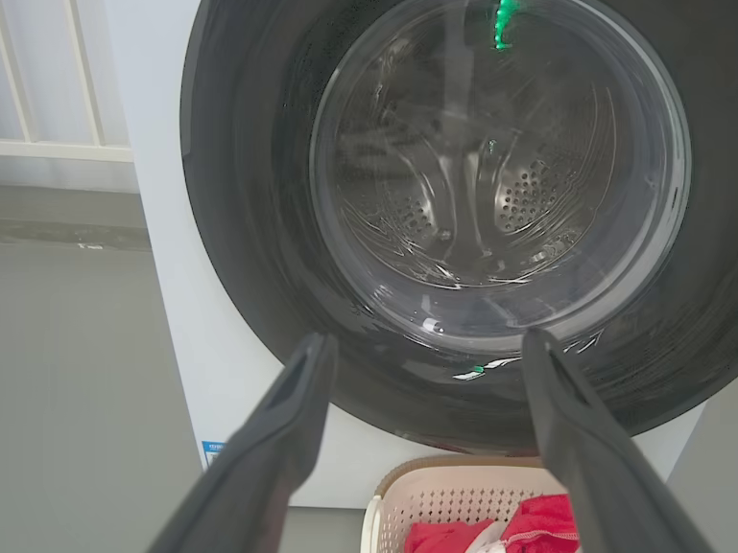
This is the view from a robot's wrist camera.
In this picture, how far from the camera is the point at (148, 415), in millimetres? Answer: That's 733 millimetres.
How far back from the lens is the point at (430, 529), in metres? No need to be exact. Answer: I'd estimate 0.53 metres.
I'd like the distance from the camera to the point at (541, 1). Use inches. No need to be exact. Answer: Depth: 13 inches.
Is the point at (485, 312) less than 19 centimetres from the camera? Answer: Nope.
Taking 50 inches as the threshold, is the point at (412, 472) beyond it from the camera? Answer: Nope.
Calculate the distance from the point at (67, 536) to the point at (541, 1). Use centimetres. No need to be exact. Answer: 73 centimetres
